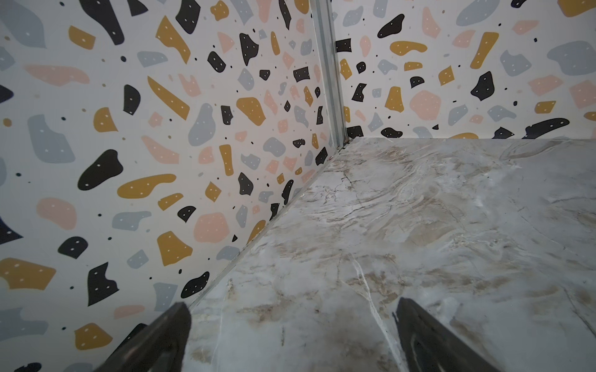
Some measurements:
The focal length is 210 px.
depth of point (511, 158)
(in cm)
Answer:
32.9 centimeters.
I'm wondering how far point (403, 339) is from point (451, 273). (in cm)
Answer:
17.7 centimeters.
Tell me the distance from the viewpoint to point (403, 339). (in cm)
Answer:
9.0 centimeters.
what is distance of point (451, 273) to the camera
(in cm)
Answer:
21.9 centimeters.
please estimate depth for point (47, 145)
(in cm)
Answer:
20.7 centimeters.
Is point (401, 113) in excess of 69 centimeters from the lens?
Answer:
No.
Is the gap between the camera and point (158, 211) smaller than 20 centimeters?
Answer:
No.
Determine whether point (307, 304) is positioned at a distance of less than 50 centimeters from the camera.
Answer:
Yes.
